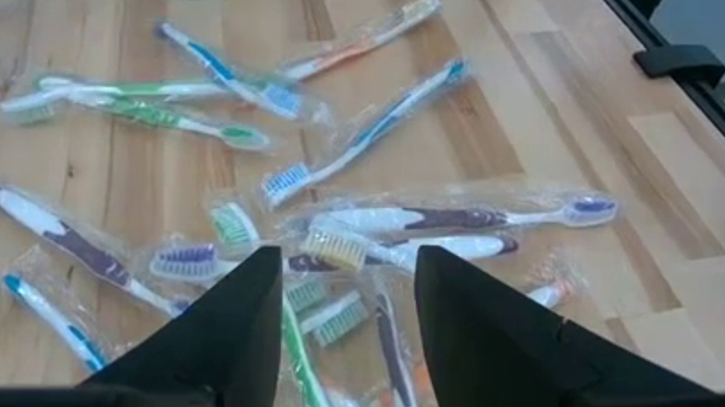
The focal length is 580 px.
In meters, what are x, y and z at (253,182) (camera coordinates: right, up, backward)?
(-0.067, 0.013, -0.345)

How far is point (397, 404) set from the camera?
26.3 centimetres

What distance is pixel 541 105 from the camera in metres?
0.41

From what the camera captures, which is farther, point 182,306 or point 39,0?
point 39,0

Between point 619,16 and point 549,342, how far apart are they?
478mm

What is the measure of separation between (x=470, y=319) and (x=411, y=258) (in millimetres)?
204

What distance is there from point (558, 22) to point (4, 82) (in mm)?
427

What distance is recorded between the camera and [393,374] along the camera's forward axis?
10.70 inches

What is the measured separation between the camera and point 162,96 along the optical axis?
15.15 inches

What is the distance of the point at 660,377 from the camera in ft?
0.21

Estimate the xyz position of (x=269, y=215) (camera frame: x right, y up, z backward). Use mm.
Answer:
(-54, -7, -330)

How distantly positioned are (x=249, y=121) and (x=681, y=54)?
12.56 inches

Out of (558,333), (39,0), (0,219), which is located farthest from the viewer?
(39,0)

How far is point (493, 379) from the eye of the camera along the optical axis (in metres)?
0.08

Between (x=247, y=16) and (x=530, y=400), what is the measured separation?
434 mm

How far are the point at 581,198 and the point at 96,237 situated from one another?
0.909 ft

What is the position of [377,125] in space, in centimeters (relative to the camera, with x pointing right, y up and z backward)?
(0.9, 5.2, -37.7)

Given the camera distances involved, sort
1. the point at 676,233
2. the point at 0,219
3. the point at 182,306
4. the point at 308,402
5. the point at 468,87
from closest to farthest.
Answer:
the point at 308,402, the point at 182,306, the point at 0,219, the point at 676,233, the point at 468,87

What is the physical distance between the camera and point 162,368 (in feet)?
0.20

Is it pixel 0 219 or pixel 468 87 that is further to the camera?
pixel 468 87

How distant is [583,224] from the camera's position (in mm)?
342

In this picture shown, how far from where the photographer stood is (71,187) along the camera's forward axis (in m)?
0.33

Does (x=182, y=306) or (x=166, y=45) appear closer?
(x=182, y=306)
